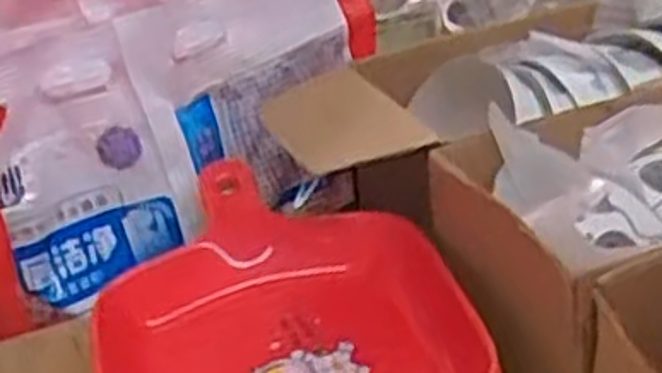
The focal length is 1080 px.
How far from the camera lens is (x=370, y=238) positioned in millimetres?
503

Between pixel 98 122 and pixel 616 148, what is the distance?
253mm

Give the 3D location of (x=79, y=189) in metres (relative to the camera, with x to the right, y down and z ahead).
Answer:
(-0.128, 0.001, 0.550)

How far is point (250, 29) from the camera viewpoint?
57.8 cm

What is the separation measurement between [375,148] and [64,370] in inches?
6.97

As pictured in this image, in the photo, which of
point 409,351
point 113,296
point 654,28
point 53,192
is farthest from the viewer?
point 654,28

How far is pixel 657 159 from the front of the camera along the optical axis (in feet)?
1.542

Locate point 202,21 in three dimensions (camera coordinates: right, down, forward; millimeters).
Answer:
(-67, -86, 561)

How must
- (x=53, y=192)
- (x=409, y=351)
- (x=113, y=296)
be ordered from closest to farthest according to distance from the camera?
(x=409, y=351) → (x=113, y=296) → (x=53, y=192)

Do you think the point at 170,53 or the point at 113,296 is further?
the point at 170,53

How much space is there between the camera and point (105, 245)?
1.849ft

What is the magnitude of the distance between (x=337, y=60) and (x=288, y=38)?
0.146 feet

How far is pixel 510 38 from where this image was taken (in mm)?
604

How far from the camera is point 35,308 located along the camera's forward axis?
0.569 meters

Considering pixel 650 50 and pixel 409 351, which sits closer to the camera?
pixel 409 351

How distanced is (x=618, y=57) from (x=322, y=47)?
0.528ft

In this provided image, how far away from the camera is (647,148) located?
47.9 cm

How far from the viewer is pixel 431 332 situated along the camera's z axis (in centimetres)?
44.4

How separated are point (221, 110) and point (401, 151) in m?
0.129

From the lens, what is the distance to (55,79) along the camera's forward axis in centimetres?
53.4

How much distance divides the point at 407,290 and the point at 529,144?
88mm

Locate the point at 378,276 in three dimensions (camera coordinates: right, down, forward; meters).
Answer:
(0.022, 0.041, 0.489)

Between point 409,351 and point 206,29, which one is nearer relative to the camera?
point 409,351
